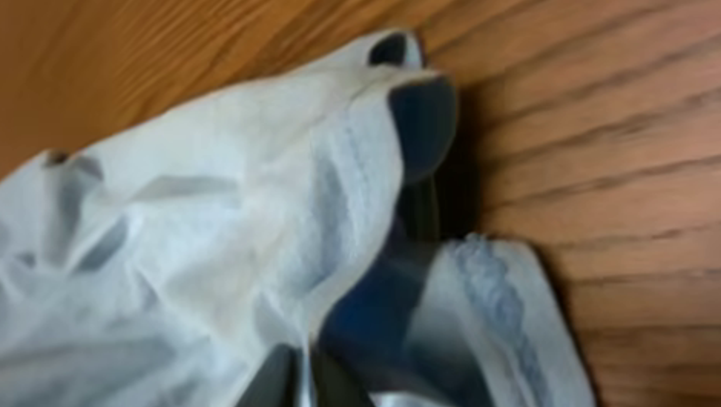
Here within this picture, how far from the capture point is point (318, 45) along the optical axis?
150 millimetres

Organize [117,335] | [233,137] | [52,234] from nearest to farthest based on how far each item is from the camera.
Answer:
1. [233,137]
2. [117,335]
3. [52,234]

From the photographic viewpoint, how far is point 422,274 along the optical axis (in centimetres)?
10.3

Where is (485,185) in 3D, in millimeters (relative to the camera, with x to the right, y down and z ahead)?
(28, -4, 117)

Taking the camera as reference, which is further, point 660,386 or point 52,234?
point 52,234

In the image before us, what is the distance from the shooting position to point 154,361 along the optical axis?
0.184 metres

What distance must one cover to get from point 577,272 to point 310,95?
7.1 cm

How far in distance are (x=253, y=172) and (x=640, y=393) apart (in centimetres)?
10.3

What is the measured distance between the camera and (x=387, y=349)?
4.19 inches

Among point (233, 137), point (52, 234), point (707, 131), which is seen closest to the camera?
point (707, 131)

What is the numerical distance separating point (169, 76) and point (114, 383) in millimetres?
131

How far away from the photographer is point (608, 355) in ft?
0.334

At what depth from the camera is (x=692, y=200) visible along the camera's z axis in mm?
92

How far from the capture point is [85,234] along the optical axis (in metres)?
0.216

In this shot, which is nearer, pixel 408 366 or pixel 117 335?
pixel 408 366

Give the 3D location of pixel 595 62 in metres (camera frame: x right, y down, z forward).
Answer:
(0.045, -0.027, 0.100)

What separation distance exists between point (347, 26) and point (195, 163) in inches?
2.75

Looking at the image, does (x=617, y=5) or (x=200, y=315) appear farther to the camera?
(x=200, y=315)

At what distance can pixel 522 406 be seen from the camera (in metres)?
0.096

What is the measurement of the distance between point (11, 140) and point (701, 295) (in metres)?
0.507

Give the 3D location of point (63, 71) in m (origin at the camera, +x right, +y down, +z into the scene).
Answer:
(-0.201, -0.090, 0.314)

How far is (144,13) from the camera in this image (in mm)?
229
